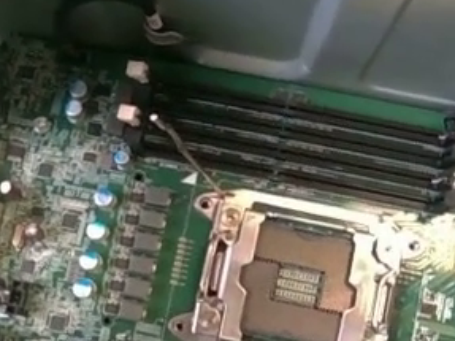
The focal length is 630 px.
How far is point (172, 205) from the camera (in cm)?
28.3
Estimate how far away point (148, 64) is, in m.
0.275
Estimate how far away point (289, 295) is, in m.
0.275
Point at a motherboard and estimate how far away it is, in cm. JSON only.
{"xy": [333, 297], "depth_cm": 27.3}
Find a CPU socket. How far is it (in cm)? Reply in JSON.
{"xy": [298, 273], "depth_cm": 27.5}
